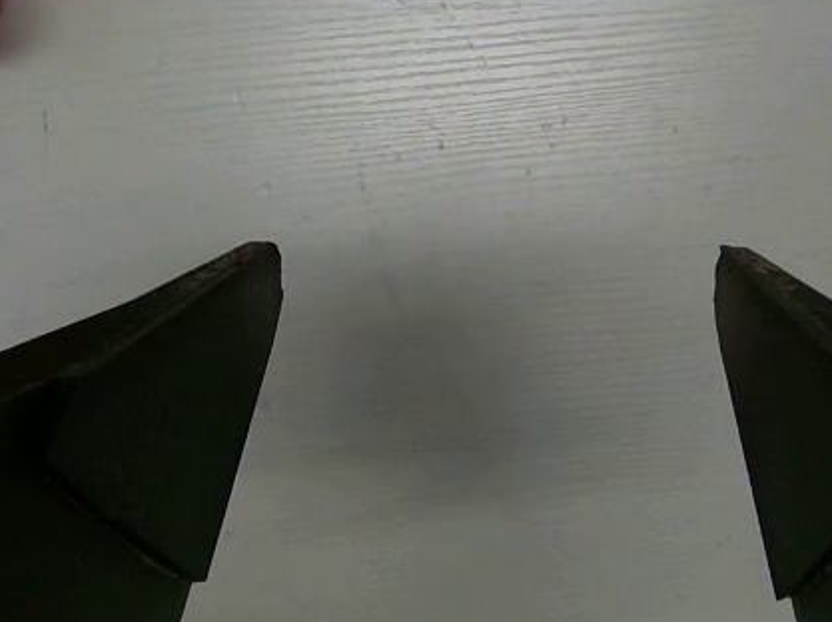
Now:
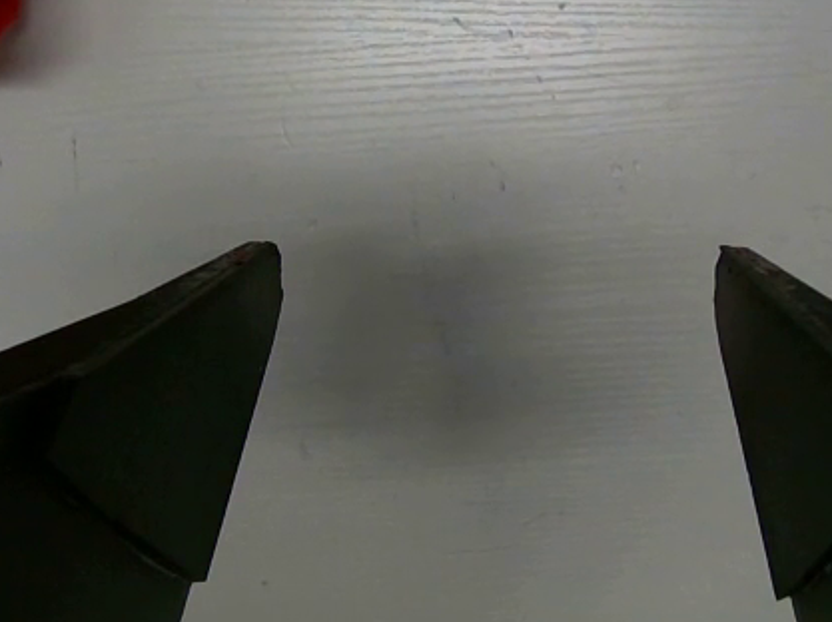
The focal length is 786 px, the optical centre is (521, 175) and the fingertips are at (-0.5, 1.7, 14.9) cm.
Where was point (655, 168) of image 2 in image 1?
[584, 126]
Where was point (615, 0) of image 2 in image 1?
out of view
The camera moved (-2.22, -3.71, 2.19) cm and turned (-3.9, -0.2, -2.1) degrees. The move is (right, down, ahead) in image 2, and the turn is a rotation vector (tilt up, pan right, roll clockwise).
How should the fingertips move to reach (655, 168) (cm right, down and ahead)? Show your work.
In image 1: (584, 126)
Lens distortion: small
Corrected for the turn = (584, 126) rotated by (3.9, 0.2, 2.1) degrees = (590, 74)
Disparity in y = 74 - 168 = -94 px
Pixels from centre = 74 - 175 = -101 px
Depth = (focal length * move down - pixels from centre * move ahead) / disparity = (786 * (-3.71) - (-101) * 2.19) / (-94) = (-2916.06 - (-221.19)) / (-94) = -2694.87 / (-94) = 28.7 cm
Right of the camera = (x - centre x) * depth / focal length = (655 - 521) * 28.7 / 786 = 4.9 cm
Down from the camera = (y - centre y) * depth / focal length = (168 - 175) * 28.7 / 786 = -0.3 cm
Offset = (right, down, depth) - fingertips = (4.9, -0.3, 28.7) - (-0.5, 1.7, 14.9) = (5.4, -2.0, 13.8) cm
Is that point where the fingertips would close? no
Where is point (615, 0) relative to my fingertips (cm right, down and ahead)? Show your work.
In image 1: out of view, so can't triangulate
Depth: about 27.8 cm
Right of the camera = (x - centre x) * depth / focal length = (615 - 521) * 27.8 / 786 = 3.3 cm
Down from the camera = (y - centre y) * depth / focal length = (0 - 175) * 27.8 / 786 = -6.2 cm
Offset = (right, down, depth) - fingertips = (3.3, -6.2, 27.8) - (-0.5, 1.7, 14.9) = (3.8, -7.9, 12.9) cm
Is that point where the fingertips would close? no
